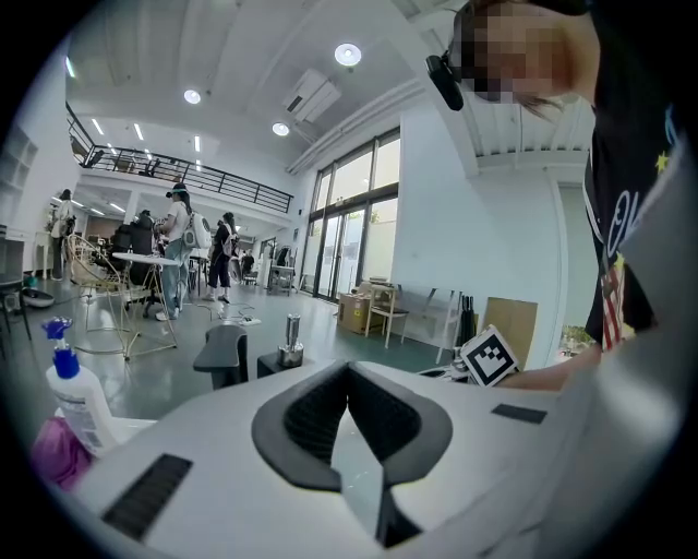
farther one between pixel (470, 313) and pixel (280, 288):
Pixel (280, 288).
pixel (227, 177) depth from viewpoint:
4.2 m.
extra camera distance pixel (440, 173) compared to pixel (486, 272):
0.5 m.
